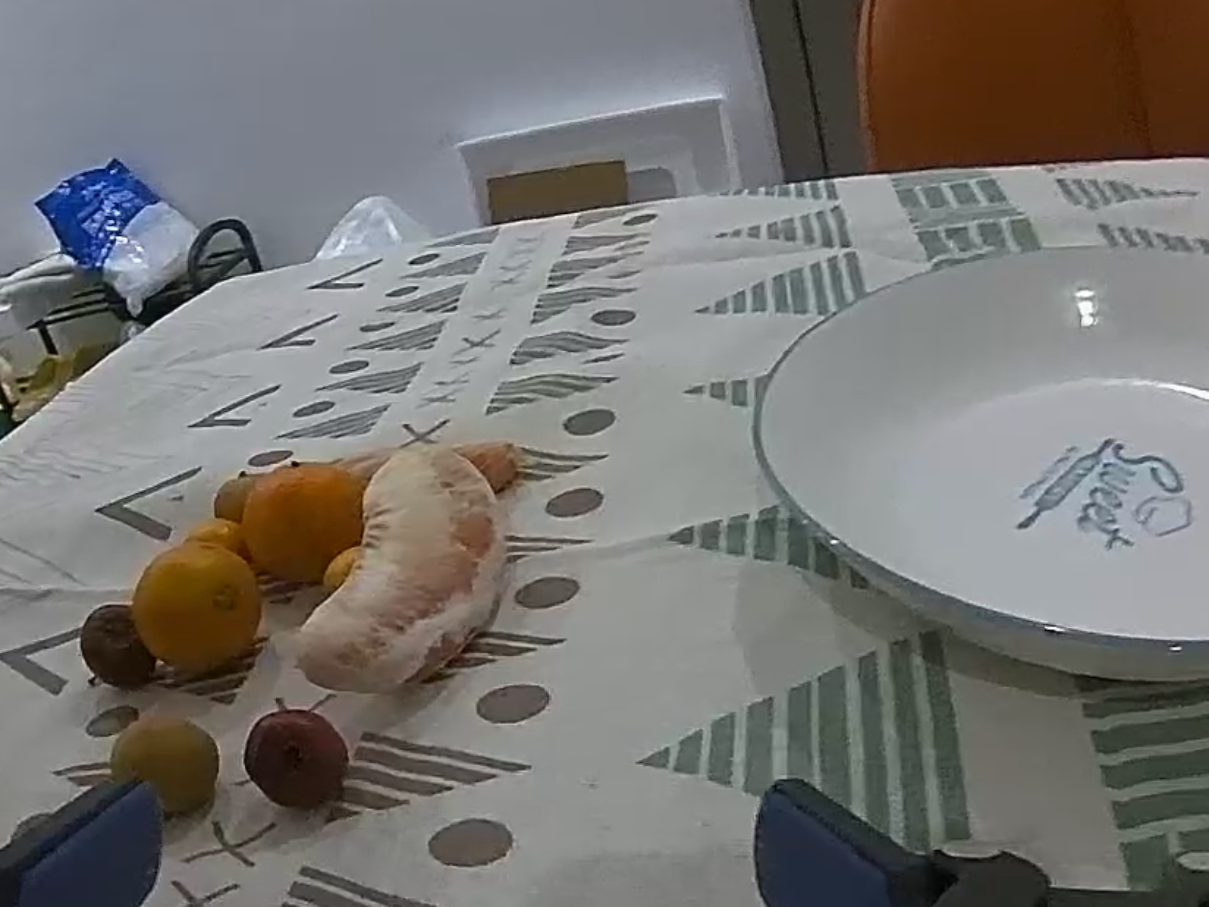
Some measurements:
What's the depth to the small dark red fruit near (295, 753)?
10.0 inches
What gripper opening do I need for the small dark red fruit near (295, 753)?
1.0 inches
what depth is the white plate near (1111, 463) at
10.8 inches
